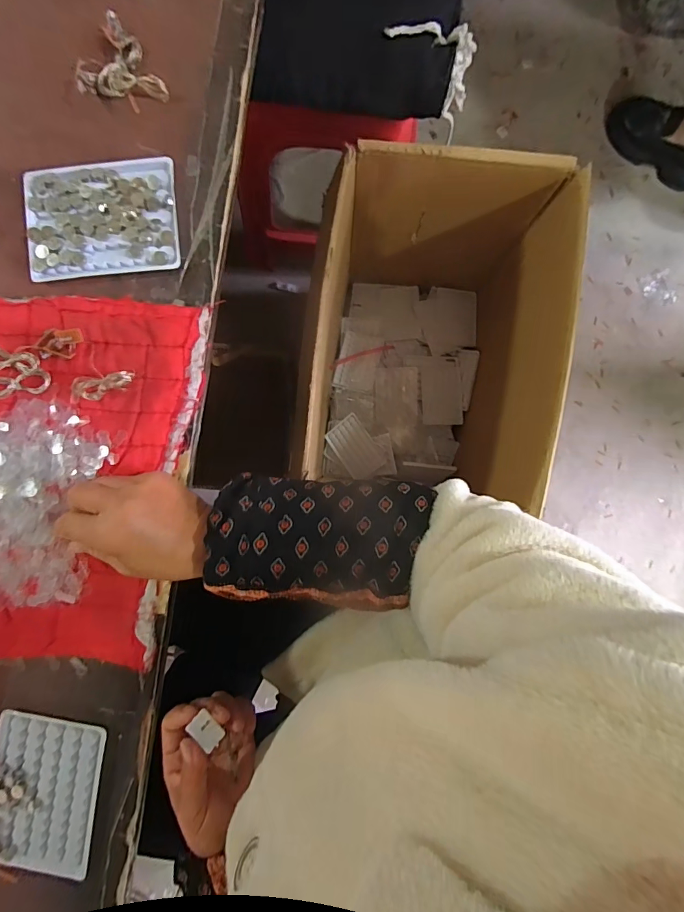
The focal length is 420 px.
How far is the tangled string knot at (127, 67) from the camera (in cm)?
36.2
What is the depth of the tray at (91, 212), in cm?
36.3
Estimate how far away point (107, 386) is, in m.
0.34
